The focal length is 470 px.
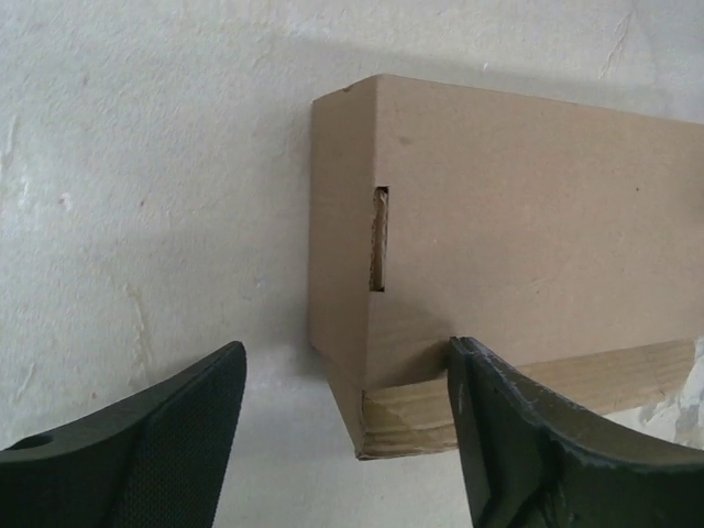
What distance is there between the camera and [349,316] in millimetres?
148

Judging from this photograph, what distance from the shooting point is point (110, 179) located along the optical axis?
152mm

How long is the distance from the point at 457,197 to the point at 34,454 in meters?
0.115

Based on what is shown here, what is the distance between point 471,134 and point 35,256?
137mm

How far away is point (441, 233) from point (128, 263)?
102 millimetres

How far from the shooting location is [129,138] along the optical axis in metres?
0.152

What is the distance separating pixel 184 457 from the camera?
0.336ft

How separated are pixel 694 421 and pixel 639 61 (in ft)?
0.773

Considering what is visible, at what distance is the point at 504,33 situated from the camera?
0.199 meters

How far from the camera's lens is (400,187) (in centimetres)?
13.3

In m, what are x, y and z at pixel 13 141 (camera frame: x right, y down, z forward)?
(-0.098, -0.036, 0.142)

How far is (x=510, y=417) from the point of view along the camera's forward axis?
97mm

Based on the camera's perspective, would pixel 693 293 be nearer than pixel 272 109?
No

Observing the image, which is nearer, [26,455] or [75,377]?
[26,455]

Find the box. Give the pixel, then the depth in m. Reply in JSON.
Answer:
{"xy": [543, 220], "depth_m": 0.155}

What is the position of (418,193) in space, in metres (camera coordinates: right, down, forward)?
(0.019, -0.020, 0.135)

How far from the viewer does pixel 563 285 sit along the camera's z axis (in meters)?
0.164

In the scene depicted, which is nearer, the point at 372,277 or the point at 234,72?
the point at 372,277
